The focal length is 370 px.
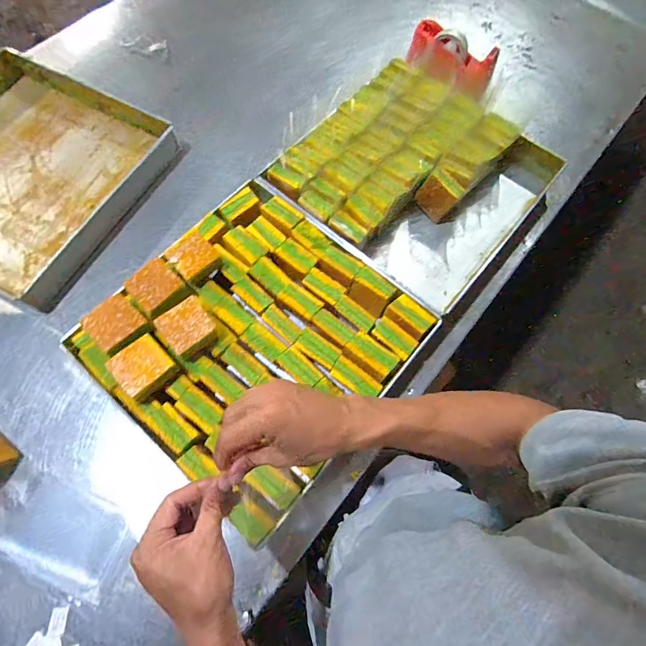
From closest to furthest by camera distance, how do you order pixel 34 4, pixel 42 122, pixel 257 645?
pixel 257 645, pixel 42 122, pixel 34 4

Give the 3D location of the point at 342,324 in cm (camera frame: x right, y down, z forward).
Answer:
(3.3, 0.2, 60.4)

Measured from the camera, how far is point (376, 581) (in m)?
0.34

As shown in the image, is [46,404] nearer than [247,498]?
No

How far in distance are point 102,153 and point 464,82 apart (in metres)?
0.79

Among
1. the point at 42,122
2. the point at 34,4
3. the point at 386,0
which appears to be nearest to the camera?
the point at 42,122

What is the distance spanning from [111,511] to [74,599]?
0.371 feet

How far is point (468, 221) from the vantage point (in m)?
0.75

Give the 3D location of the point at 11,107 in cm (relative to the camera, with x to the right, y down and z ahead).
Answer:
(-69.8, -48.2, 82.1)

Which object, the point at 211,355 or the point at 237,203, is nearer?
the point at 211,355

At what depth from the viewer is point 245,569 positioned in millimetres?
532

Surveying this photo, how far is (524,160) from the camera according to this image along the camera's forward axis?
0.77 metres

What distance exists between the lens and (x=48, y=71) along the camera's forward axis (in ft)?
2.66

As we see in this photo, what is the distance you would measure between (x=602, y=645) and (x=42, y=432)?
72.7 cm

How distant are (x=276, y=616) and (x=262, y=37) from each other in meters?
1.24

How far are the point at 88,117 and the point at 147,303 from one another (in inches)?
22.22

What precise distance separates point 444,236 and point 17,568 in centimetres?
88.5

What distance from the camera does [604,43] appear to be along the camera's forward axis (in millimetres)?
1029

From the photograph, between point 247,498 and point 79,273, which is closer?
point 247,498

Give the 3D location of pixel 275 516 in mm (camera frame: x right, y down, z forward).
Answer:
(-66, 270, 510)

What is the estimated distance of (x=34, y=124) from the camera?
81.4 centimetres

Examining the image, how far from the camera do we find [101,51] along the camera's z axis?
2.872 ft

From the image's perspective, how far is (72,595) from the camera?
0.52 metres
